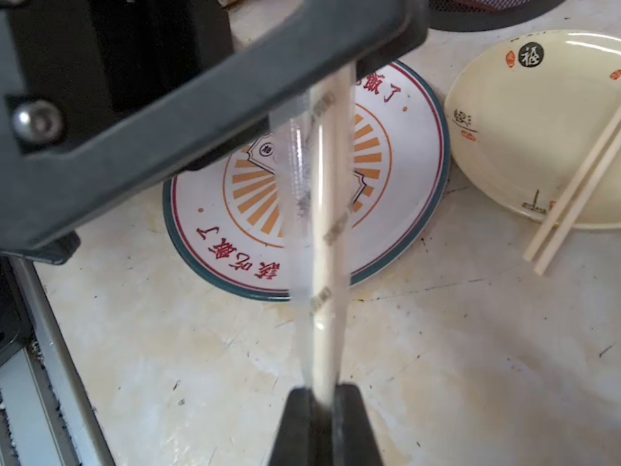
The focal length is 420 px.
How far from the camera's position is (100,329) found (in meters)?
0.293

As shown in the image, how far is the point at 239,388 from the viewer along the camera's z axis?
0.252m

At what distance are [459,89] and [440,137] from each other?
50 millimetres

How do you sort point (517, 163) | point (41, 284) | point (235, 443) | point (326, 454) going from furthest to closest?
point (41, 284) > point (517, 163) > point (235, 443) > point (326, 454)

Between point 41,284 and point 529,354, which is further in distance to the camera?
point 41,284

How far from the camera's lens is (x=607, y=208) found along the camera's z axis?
0.786 feet

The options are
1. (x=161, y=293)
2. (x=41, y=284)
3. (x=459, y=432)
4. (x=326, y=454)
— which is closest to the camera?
(x=326, y=454)

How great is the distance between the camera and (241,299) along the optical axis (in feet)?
0.906

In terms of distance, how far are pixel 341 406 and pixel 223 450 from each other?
0.174 m

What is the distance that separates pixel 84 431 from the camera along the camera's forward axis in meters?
0.264

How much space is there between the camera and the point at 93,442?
25.9 centimetres

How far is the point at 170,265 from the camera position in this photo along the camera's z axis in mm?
302

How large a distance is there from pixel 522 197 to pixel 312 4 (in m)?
0.234

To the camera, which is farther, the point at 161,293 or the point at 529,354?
the point at 161,293

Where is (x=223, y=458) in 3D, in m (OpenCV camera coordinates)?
(-0.045, 0.109, 0.238)

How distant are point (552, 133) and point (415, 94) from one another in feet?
0.309

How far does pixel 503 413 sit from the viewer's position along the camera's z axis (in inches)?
8.50

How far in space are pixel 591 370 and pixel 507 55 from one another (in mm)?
206

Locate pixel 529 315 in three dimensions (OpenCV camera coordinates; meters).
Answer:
(0.118, 0.040, 0.232)

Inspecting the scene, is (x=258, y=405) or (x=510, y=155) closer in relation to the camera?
(x=258, y=405)

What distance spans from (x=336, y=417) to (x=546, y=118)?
0.271 m

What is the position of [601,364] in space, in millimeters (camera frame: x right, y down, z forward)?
(145, 59, 215)

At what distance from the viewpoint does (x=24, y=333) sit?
29.9 centimetres
